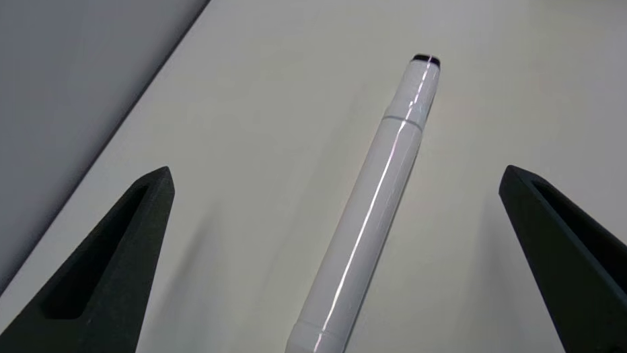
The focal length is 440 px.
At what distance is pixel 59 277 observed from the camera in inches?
3.06

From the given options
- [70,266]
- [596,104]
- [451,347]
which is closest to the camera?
[70,266]

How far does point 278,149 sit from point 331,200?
0.108ft

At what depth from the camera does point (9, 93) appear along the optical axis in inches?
5.86

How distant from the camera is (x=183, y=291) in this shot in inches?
6.05

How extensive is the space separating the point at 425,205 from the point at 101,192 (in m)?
0.131

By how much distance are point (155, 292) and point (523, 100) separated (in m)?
0.167

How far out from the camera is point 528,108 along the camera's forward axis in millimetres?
184

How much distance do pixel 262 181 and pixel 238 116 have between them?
36mm

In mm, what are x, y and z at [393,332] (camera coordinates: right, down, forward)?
(26, 52, 141)

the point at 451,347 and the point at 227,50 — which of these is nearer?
the point at 451,347

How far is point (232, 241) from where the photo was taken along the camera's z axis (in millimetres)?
163

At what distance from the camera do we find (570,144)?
0.173 meters

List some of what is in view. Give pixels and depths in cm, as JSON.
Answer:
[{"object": "black marker", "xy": [364, 234], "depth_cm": 15.5}]

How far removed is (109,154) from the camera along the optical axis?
0.619 feet

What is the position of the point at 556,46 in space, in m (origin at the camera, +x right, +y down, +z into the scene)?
(0.110, -0.059, 0.200)

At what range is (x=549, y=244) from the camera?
96mm
